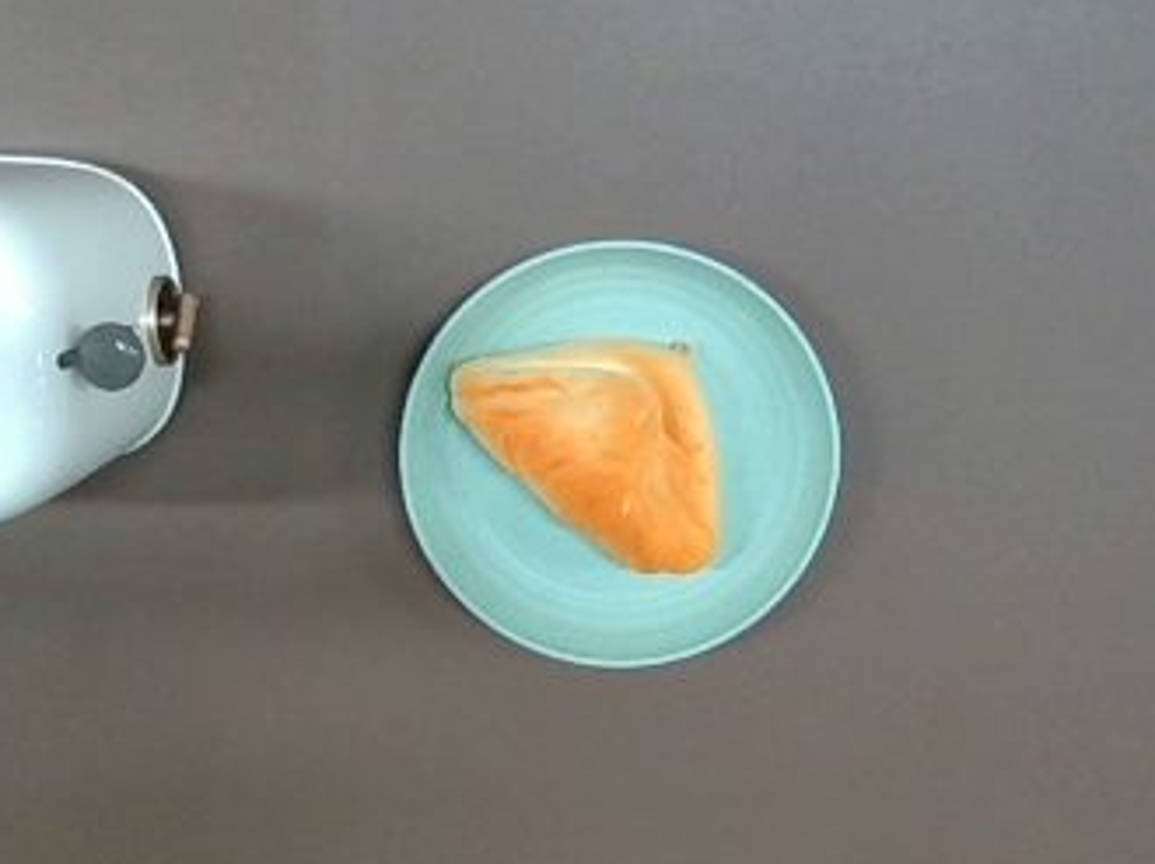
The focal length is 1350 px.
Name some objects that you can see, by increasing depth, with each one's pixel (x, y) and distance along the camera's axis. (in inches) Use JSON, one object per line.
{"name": "bread slice", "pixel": [614, 438], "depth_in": 22.9}
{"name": "light green plate", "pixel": [533, 582], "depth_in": 25.1}

